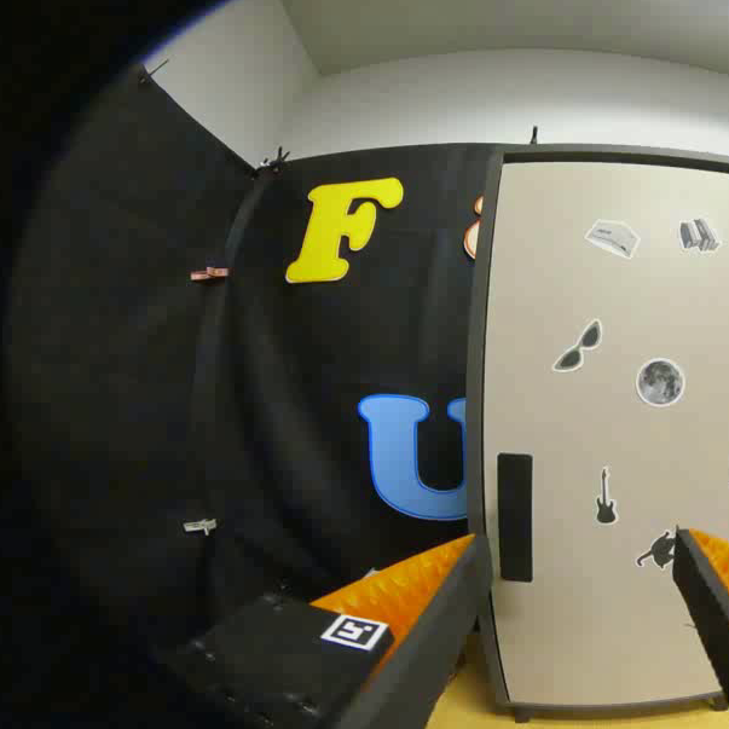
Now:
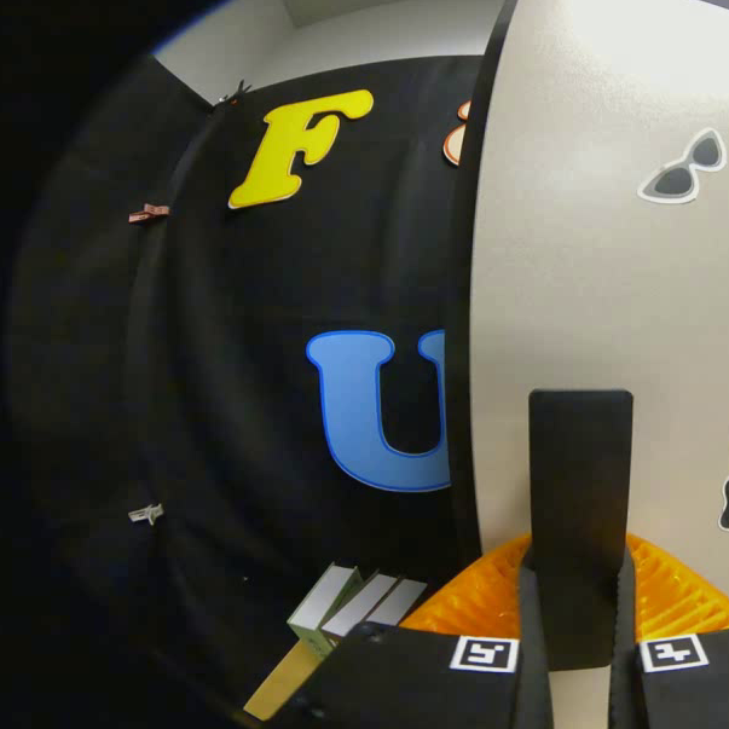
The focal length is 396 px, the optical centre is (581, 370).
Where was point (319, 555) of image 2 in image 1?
[355, 567]
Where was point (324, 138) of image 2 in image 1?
[364, 225]
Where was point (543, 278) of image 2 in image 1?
[512, 406]
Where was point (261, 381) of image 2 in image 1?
[319, 428]
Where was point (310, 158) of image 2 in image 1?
[354, 244]
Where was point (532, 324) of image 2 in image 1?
[507, 427]
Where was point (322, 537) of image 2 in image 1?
[364, 555]
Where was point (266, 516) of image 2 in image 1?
[314, 535]
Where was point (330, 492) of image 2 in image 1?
[374, 520]
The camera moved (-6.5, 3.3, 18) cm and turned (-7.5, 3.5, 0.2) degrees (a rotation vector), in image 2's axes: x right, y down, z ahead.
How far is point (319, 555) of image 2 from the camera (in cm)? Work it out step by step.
Match in image 1: (355, 567)
Lens distortion: too large to triangulate
Depth by eye ≈ 54.2 cm
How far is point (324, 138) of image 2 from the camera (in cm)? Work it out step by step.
Match in image 1: (364, 225)
Lens distortion: too large to triangulate
Depth by eye ≈ 51.4 cm
